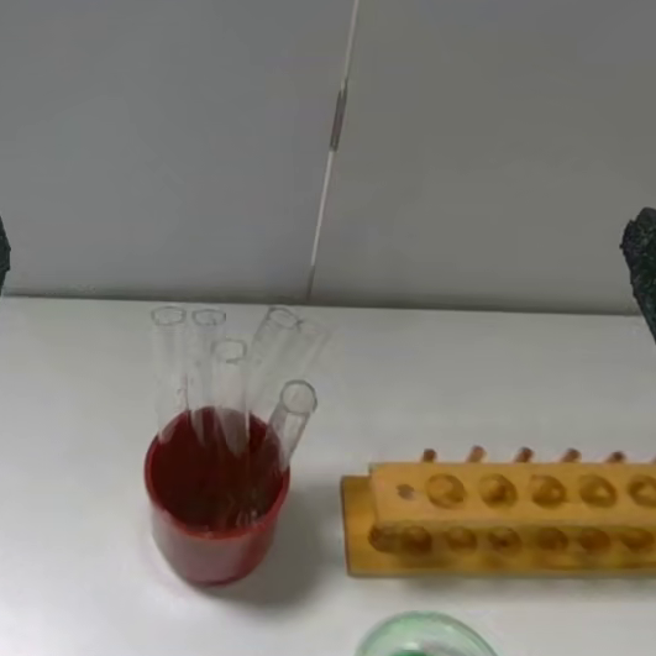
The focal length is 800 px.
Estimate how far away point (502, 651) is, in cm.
47.7
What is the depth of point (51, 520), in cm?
52.0
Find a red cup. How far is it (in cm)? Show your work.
Location: (219, 491)
Opposite edges: (216, 416), (216, 584)
Size in pixels = 584 - 416 = 168 px
Physical size ≈ 10.0 cm
Distance from the camera = focal length * physical size / size in pixels = 800 * 10.0 / 168 = 47.6 cm
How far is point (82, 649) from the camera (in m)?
0.467
